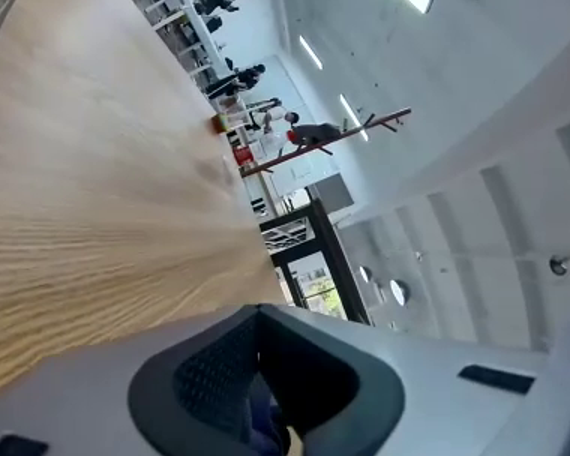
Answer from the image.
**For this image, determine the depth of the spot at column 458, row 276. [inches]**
159.3 inches

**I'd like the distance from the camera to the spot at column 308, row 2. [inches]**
157.2 inches

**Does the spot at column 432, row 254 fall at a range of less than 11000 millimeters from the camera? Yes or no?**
yes

